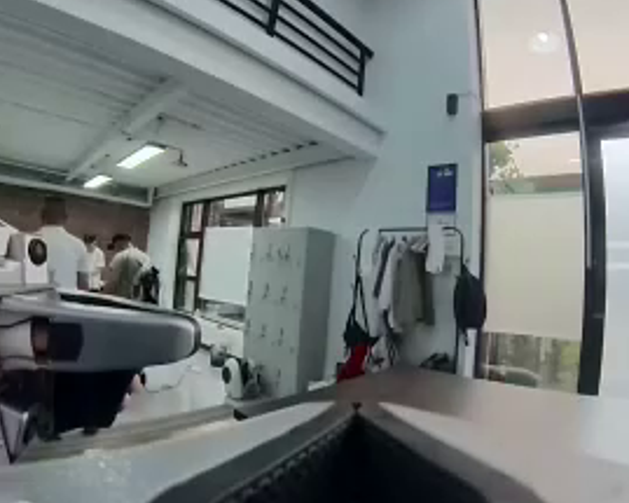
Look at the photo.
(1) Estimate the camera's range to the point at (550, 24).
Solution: 2.546 m
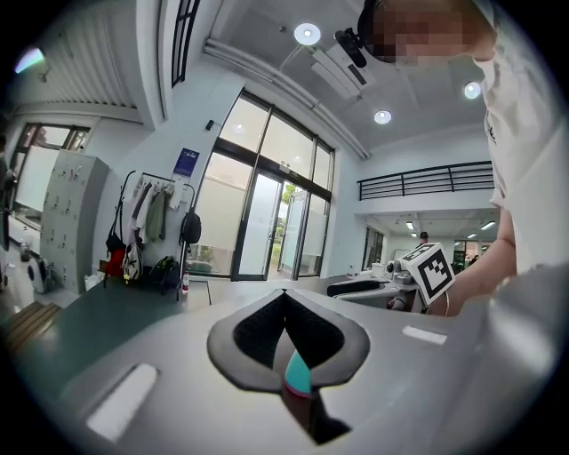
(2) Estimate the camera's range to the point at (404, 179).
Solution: 3.278 m
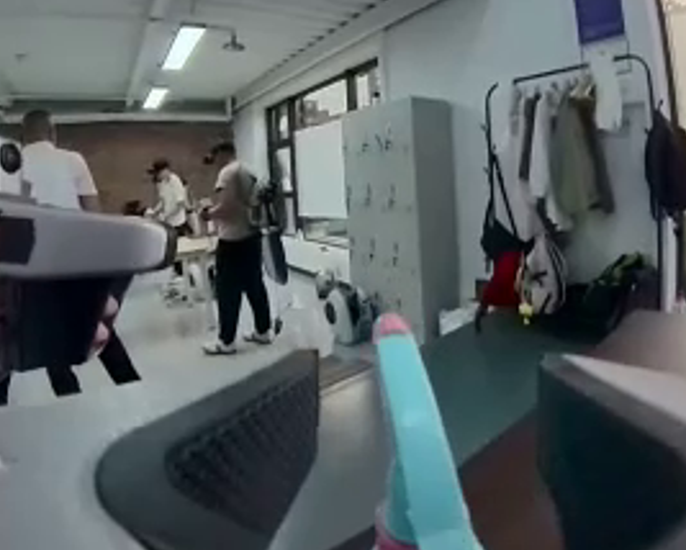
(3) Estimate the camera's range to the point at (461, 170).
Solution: 2.738 m
